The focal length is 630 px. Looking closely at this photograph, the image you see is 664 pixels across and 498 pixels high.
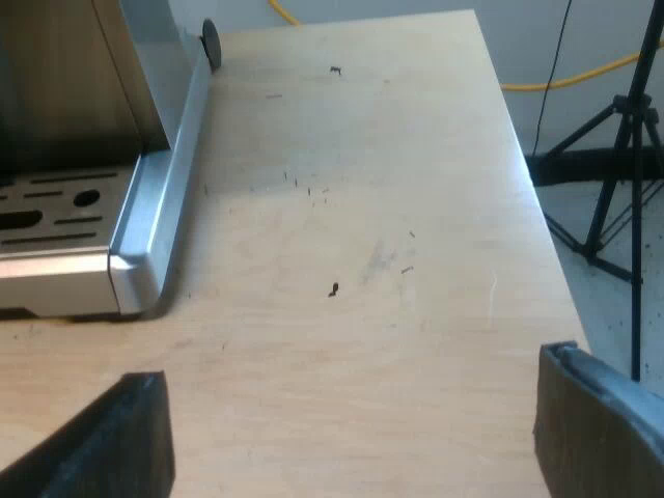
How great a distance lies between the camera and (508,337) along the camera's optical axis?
1.369 ft

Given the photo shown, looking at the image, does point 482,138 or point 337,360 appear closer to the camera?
point 337,360

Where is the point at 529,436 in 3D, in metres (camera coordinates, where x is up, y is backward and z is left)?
(-0.102, -0.370, -0.109)

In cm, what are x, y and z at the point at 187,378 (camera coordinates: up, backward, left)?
(-7.7, -41.6, 10.1)

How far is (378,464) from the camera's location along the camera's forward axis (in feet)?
1.20

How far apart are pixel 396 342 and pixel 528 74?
1063 millimetres

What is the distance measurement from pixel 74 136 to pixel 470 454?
36.6 centimetres

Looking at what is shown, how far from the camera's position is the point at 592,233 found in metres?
1.39

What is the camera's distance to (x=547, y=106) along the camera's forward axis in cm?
138.2

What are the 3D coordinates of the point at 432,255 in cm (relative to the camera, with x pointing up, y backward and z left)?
(0.4, -47.3, -6.8)

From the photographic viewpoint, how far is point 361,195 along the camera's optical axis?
0.53 m

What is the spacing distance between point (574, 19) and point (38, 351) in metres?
1.17

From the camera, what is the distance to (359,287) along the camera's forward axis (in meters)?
0.46

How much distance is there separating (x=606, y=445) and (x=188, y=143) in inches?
19.33

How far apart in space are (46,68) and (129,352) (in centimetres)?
20.5

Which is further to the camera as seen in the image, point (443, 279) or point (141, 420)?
point (443, 279)

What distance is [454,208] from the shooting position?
0.51 m

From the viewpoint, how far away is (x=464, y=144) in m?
0.56

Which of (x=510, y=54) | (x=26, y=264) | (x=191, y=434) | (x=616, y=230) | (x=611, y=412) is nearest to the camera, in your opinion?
(x=611, y=412)

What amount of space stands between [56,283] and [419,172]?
0.29 meters

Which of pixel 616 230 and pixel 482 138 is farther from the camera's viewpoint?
pixel 616 230

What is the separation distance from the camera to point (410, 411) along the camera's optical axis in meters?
0.39

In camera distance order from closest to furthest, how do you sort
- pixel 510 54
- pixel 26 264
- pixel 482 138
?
pixel 26 264
pixel 482 138
pixel 510 54
